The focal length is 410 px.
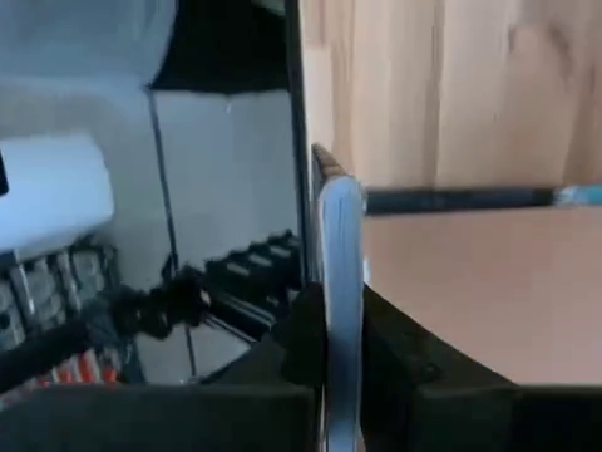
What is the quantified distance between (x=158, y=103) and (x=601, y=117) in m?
2.303

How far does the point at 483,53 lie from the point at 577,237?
138 millimetres

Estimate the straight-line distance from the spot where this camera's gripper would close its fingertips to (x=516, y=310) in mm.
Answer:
222

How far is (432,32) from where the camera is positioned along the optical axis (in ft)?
0.991

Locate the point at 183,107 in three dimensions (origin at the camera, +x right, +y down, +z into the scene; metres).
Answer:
(-0.603, -0.609, 2.077)

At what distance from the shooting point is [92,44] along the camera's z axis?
55.8 centimetres

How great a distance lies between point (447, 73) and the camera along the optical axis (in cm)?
30.2

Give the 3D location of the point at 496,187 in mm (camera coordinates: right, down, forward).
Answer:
(143, -28, 300)

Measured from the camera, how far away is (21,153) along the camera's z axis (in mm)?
2762

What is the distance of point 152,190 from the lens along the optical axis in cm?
254.8

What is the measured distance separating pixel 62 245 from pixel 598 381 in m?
3.674

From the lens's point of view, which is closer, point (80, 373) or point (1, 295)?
point (1, 295)

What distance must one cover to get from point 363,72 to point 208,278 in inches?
15.33

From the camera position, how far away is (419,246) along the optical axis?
0.317 meters

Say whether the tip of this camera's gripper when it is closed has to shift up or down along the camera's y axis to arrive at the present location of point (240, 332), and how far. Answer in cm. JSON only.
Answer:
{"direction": "down", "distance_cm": 13.0}

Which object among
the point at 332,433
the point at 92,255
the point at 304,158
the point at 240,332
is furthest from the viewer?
the point at 92,255

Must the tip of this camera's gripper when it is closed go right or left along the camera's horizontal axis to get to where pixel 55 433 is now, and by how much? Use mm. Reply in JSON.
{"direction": "left", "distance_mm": 30}

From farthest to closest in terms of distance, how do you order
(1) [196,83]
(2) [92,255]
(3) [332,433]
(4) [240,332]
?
(2) [92,255], (1) [196,83], (4) [240,332], (3) [332,433]

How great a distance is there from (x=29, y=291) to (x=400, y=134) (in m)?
3.471

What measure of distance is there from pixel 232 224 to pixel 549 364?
1.836 m

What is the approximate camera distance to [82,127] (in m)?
3.081

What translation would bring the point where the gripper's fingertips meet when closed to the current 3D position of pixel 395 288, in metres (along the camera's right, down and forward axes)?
(0.068, 0.031, 0.219)

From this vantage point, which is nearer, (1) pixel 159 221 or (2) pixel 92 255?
(1) pixel 159 221

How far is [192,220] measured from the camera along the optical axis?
230.8 centimetres

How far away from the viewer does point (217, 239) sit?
2.160 metres

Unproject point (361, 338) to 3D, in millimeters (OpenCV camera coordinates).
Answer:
(12, 22, 80)

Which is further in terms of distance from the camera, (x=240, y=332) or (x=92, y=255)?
(x=92, y=255)
